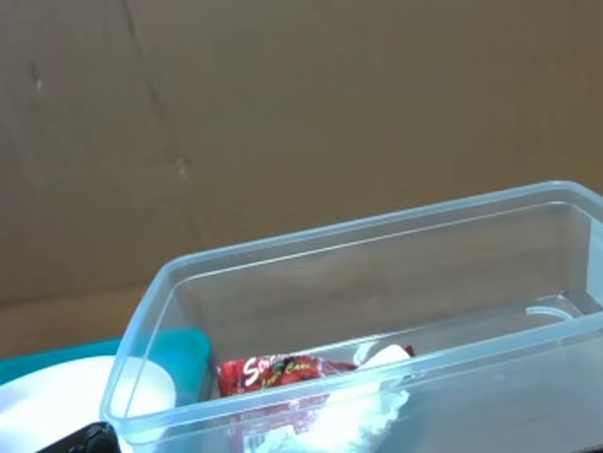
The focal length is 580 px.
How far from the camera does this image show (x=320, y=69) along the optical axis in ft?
1.850

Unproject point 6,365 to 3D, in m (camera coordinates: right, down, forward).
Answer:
(-0.245, 0.118, 0.523)

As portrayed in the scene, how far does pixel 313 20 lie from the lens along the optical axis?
1.796ft

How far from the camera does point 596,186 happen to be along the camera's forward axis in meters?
0.589

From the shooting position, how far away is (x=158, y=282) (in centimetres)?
40.8

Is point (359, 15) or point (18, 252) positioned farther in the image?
point (18, 252)

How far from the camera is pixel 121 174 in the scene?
0.617m

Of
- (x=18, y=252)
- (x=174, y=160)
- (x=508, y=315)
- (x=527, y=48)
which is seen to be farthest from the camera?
(x=18, y=252)

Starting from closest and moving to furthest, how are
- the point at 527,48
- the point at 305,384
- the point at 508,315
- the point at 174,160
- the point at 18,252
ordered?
the point at 305,384 < the point at 508,315 < the point at 527,48 < the point at 174,160 < the point at 18,252

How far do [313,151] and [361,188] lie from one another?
0.063m

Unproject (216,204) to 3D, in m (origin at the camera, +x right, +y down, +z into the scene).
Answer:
(-0.085, -0.023, 0.625)

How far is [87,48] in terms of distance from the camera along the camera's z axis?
1.873ft

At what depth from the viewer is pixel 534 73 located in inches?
21.66

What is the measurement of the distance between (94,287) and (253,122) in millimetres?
259

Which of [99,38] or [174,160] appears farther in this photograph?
[174,160]

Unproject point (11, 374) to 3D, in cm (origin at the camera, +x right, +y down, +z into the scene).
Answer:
(-24.0, 12.5, 52.0)

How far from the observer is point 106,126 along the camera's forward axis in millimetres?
598

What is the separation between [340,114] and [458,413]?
36.4cm

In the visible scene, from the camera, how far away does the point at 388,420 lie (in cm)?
28.3

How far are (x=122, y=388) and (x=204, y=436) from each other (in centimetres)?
5.3

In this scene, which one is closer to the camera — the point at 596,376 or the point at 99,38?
the point at 596,376

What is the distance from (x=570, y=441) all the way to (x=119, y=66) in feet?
1.642

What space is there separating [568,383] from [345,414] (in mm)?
117
